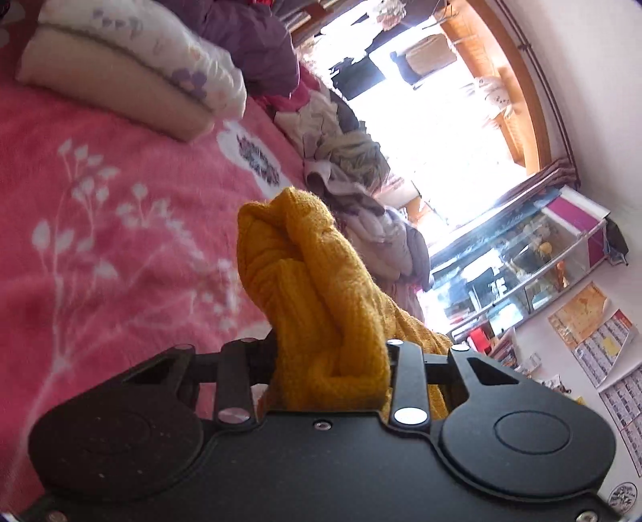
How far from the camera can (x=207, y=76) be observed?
0.859 ft

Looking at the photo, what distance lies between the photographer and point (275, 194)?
0.48 m

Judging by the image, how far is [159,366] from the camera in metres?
0.08

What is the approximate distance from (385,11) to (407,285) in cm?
232.6

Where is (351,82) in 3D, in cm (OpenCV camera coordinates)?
(29.5, -179.3, 264.5)

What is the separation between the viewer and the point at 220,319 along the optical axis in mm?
227

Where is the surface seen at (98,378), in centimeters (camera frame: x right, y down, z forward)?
(-11.4, 6.1, 11.2)

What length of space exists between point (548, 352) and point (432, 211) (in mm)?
2072

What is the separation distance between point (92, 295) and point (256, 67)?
53.9 centimetres

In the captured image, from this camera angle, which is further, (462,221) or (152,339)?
(462,221)

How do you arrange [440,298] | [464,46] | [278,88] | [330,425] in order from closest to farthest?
[330,425]
[278,88]
[440,298]
[464,46]

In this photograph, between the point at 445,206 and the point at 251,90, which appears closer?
the point at 251,90

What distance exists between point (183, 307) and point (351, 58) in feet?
10.69

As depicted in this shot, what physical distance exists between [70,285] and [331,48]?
338.9 cm

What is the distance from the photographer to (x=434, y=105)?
2910 mm

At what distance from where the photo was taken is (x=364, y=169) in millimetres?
934

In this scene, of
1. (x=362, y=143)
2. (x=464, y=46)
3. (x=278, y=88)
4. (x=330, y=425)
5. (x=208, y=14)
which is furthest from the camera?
(x=464, y=46)

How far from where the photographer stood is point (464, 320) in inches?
70.99

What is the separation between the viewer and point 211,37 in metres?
0.39

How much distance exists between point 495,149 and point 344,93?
2044 millimetres

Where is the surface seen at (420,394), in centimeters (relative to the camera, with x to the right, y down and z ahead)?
(2.5, 3.4, 6.7)

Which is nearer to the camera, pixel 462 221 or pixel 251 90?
pixel 251 90

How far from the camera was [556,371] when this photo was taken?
1316 mm
